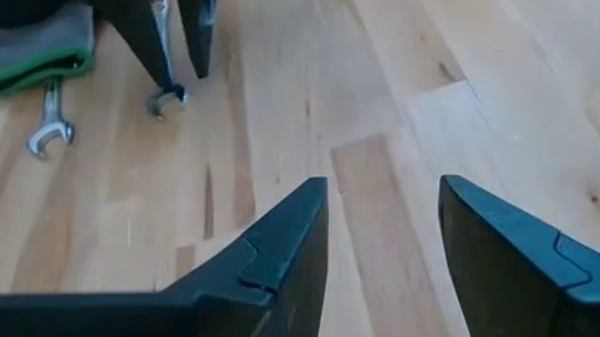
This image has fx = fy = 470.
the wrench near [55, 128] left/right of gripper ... Left.
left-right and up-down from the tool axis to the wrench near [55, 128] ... 0.20 m to the left, then 0.06 m down.
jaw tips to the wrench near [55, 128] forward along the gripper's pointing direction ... 0.19 m.
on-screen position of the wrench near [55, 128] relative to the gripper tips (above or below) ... Above.
